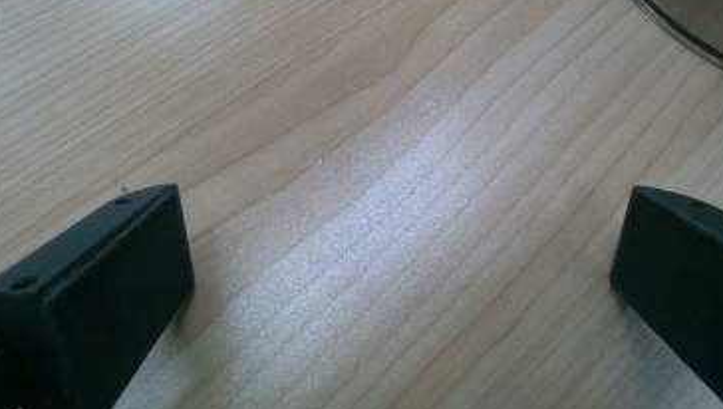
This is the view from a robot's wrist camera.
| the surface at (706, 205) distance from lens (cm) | 7.3 |
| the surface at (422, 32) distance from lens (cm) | 12.5 |
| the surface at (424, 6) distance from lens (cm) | 12.9 |
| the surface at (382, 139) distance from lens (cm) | 11.2 |
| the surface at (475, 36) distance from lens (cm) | 12.4 |
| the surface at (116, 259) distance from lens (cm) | 6.5 |
